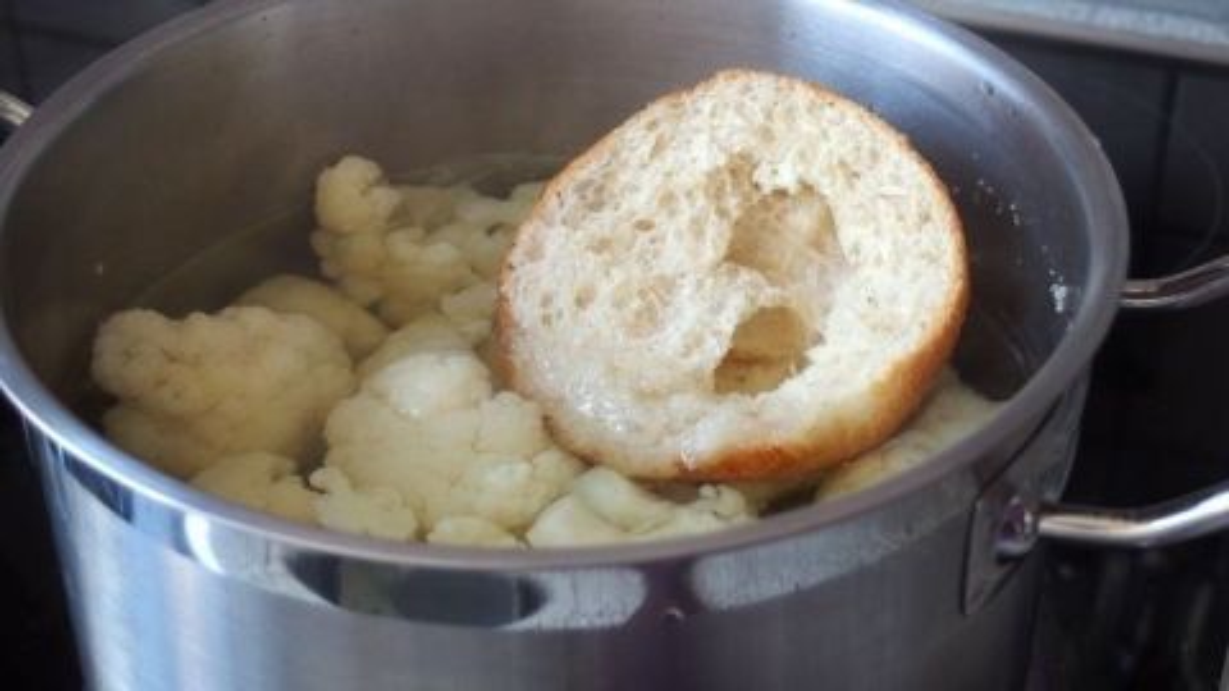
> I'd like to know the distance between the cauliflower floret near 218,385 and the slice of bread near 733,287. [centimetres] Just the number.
10.1
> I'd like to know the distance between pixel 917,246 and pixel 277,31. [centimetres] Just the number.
14.2
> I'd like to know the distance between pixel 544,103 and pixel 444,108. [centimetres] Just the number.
2.2
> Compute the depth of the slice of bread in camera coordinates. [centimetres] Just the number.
56.1
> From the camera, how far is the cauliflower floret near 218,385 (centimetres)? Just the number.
54.7
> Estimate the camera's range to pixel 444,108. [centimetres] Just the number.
63.2
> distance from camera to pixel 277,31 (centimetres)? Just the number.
59.8
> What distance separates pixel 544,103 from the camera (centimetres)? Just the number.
63.2
